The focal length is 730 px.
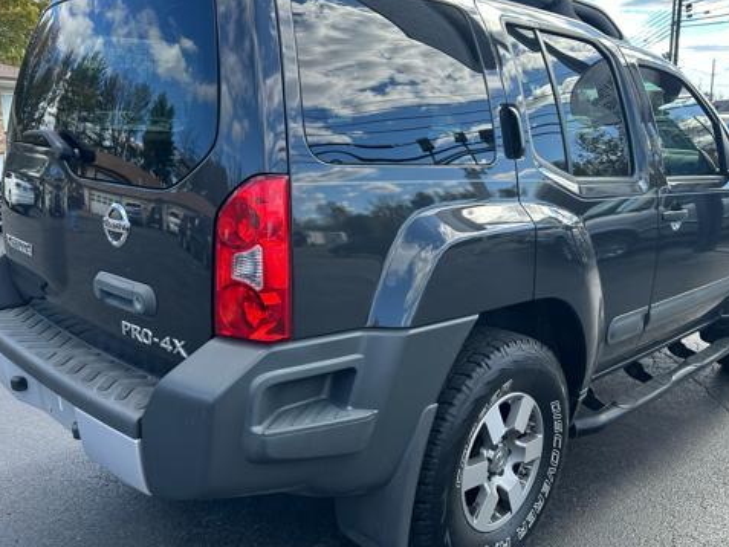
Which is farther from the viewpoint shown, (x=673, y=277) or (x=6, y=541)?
(x=673, y=277)

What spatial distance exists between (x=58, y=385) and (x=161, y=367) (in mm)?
403

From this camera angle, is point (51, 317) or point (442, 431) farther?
point (51, 317)

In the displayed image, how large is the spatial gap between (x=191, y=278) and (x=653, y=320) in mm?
2304

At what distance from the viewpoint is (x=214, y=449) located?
1875mm

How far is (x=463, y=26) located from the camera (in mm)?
2496

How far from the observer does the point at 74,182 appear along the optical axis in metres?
2.47

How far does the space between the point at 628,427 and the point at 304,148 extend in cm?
279

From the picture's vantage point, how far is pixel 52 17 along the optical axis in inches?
114

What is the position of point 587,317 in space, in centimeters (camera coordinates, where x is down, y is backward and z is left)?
(17, -276, -85)

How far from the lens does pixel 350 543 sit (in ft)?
9.30

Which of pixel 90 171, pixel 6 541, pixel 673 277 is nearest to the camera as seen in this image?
pixel 90 171

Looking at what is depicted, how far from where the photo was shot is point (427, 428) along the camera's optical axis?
220 centimetres

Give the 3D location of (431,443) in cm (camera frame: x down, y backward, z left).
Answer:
(53, -226, -21)

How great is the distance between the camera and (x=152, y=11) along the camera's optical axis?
89.3 inches

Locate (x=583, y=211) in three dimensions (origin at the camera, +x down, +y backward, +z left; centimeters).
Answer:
(-24, -282, -85)

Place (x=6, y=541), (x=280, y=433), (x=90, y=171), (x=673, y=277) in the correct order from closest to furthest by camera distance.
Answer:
(x=280, y=433) < (x=90, y=171) < (x=6, y=541) < (x=673, y=277)

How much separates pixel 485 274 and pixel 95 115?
142 centimetres

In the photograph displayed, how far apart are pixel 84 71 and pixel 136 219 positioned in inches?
29.6

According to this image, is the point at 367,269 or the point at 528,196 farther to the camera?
the point at 528,196

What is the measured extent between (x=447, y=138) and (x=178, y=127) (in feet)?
2.74

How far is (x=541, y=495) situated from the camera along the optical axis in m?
2.76

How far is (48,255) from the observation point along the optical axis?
2.70m
